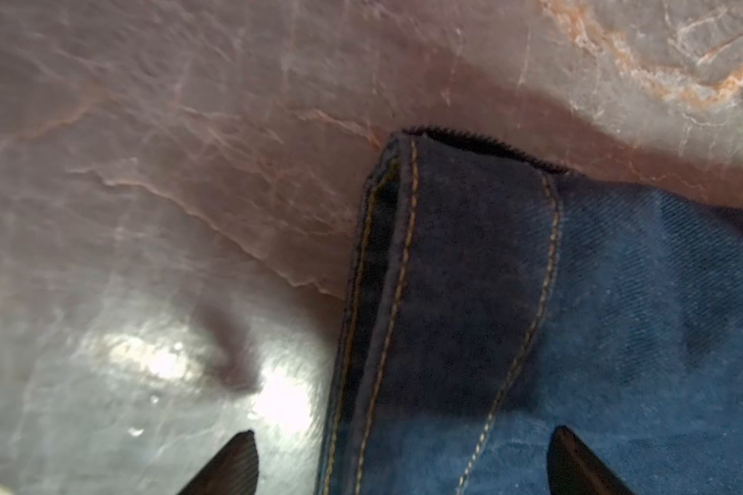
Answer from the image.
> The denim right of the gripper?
yep
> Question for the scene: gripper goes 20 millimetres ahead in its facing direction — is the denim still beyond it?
yep
